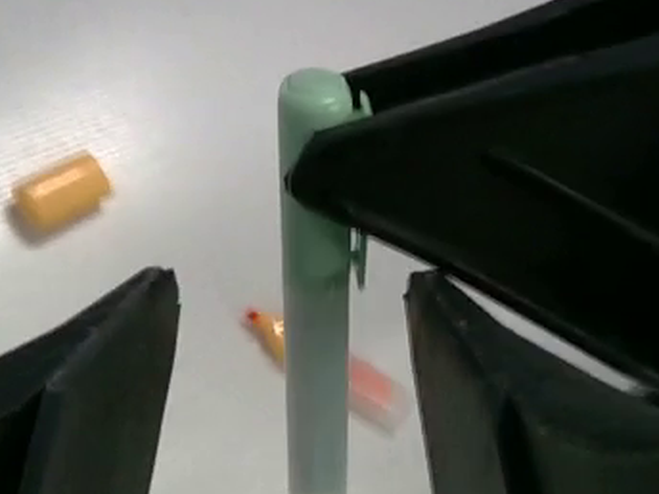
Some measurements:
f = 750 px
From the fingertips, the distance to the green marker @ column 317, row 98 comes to 37 mm.
